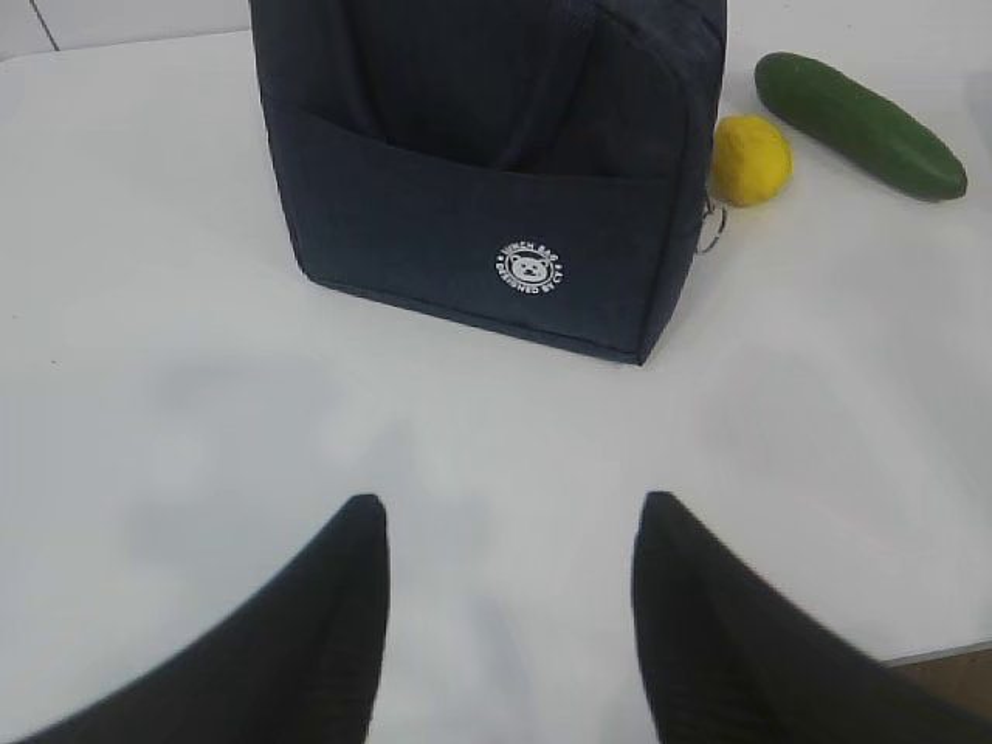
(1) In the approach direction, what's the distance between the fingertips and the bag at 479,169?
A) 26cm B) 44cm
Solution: A) 26cm
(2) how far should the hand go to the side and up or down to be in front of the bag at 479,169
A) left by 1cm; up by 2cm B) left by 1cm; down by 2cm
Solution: A) left by 1cm; up by 2cm
